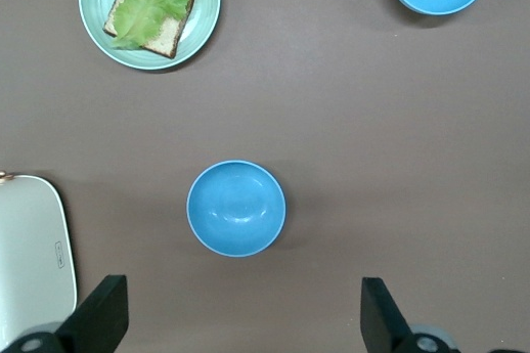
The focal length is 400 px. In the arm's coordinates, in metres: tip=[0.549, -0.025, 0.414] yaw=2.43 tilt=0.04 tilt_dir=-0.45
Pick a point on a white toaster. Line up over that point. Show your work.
White toaster: at (7, 269)
Spot straight below the gripper: (274, 150)
Gap right in the picture ≈ -0.310 m
Gap up in the picture ≈ -0.114 m
Picture right, in the arm's axes = (cos(yaw), sin(yaw)) = (cos(2.43), sin(2.43)) = (-0.757, 0.653)
Picture up, in the arm's axes = (-sin(yaw), cos(yaw)) = (-0.653, -0.757)
Move = gap right × picture right + gap up × picture up = -0.310 × (-0.757, 0.653) + (-0.114) × (-0.653, -0.757) = (0.309, -0.116) m
Goal = tip + move = (0.549, -0.025) + (0.309, -0.116) = (0.858, -0.141) m
Distance to move = √(0.309² + (-0.116)²) = 0.330 m
Lined up before moving (within 0.02 m)? 0.330 ≥ 0.02, so no
